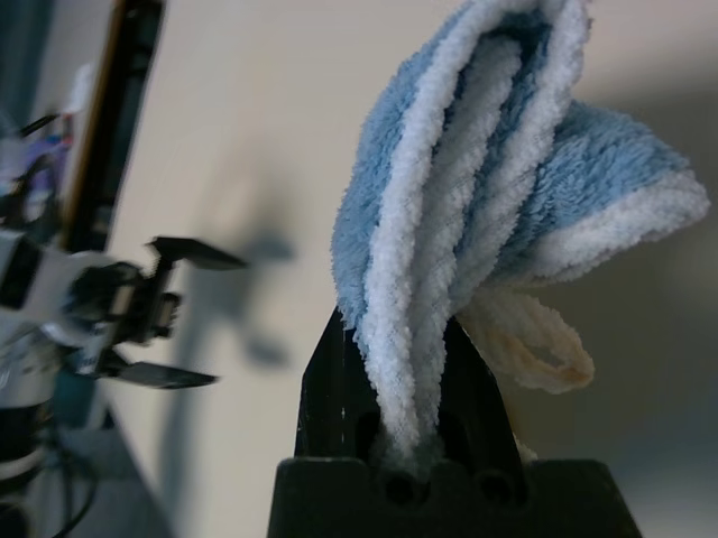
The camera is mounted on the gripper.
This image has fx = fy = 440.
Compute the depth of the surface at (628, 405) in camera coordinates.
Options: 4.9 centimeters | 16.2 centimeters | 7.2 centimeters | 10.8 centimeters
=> 16.2 centimeters
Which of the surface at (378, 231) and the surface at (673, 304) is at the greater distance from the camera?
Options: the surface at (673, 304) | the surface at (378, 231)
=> the surface at (673, 304)
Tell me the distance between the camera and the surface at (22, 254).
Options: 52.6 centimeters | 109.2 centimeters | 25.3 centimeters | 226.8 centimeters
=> 25.3 centimeters
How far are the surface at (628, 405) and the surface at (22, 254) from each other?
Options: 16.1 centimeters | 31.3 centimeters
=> 31.3 centimeters
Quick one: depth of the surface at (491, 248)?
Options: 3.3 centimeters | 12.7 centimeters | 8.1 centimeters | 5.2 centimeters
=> 8.1 centimeters
